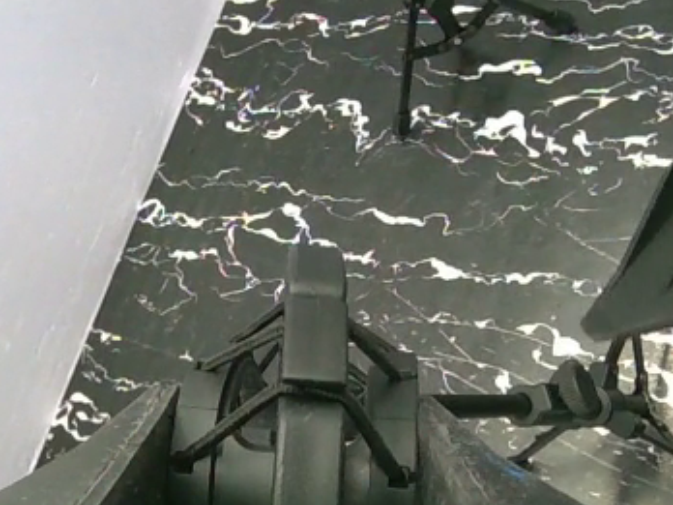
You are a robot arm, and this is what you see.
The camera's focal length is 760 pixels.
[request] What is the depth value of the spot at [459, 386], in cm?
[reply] 54.4 cm
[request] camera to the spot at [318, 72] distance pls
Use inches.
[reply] 28.8 in
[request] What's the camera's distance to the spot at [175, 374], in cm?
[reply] 66.8 cm
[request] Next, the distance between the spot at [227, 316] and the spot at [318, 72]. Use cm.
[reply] 24.7 cm
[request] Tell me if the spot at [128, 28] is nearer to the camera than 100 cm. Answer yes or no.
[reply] yes
